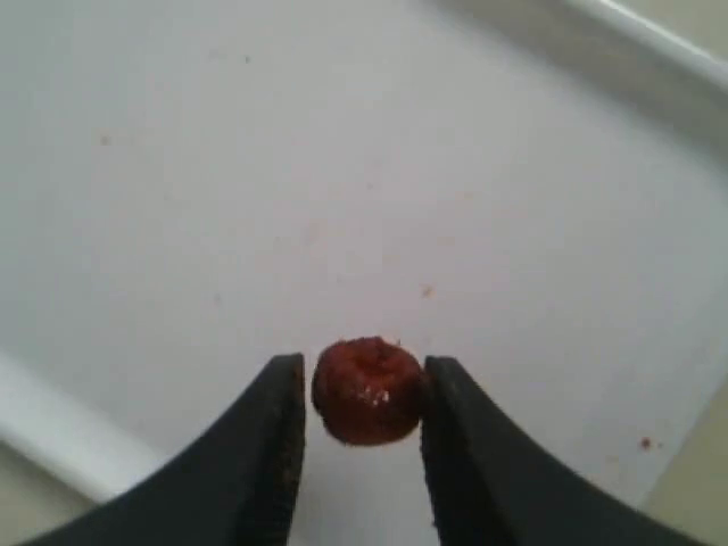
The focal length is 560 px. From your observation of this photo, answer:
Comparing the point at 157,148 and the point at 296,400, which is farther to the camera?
the point at 157,148

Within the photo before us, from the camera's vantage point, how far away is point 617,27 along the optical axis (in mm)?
148

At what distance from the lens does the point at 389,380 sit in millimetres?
113

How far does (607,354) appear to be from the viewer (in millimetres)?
157

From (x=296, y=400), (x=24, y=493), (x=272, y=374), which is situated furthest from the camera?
(x=24, y=493)

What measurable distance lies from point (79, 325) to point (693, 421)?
0.18m

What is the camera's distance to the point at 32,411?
177 millimetres

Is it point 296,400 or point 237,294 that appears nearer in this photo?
point 296,400

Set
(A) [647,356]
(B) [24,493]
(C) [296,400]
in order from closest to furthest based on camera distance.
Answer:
(C) [296,400]
(A) [647,356]
(B) [24,493]

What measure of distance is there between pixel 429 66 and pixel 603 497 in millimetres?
122

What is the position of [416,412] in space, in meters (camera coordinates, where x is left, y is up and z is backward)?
(-0.011, -0.033, -0.111)

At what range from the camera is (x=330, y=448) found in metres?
0.17

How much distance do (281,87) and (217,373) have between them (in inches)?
3.48

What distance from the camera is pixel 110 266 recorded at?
0.573ft

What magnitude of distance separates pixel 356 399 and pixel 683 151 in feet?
0.37

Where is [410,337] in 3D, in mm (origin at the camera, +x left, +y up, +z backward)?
(-14, -26, -164)

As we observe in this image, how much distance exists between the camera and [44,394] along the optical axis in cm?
17.9

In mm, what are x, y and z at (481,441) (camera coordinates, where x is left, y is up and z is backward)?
(-18, -29, -85)

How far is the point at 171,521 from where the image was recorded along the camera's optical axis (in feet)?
0.20

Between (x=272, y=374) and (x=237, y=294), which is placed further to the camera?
(x=237, y=294)

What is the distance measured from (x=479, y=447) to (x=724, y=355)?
102mm

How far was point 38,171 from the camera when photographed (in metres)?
0.18

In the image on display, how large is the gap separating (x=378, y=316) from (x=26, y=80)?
0.428 ft
